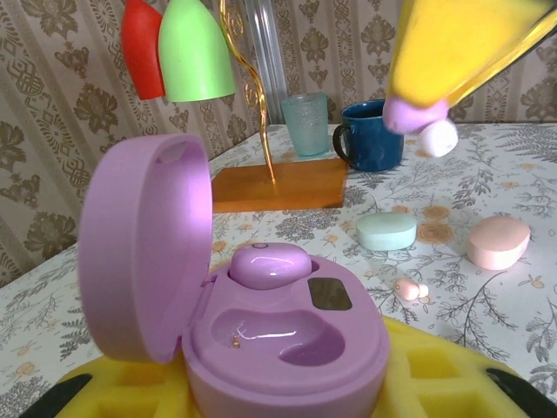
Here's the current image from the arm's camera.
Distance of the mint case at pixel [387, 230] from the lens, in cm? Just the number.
33
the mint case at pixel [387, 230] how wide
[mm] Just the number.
57
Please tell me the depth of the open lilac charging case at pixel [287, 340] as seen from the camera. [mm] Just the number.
65
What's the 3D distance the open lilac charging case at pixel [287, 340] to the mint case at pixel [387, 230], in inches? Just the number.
11
